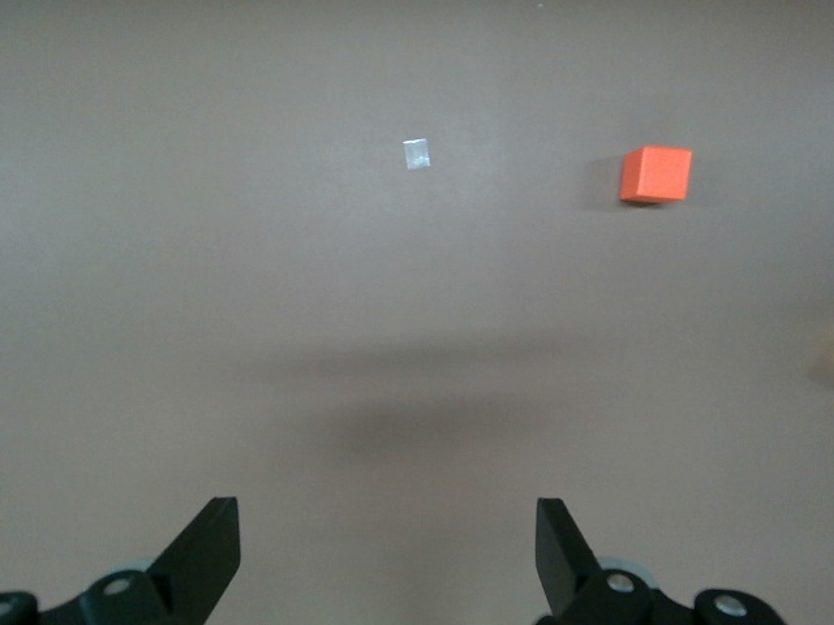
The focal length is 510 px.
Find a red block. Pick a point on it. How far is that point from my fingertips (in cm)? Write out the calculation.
Where the fingertips would meet: at (389, 508), depth ~ 16.4 cm
Red block: at (656, 169), depth ~ 49.0 cm
Ahead = object depth - fingertip depth = 49.0 - 16.4 = 32.6 cm
Right of the fingertips ~ 24.0 cm
Down from the fingertips ~ -20.7 cm
Total distance = sqrt(ahead**2 + right**2 + down**2) = sqrt(32.6**2 + 24.0**2 + (-20.7)**2) = 45.5 cm
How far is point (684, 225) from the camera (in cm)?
54.8
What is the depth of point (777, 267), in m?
0.56
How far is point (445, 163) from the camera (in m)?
0.54
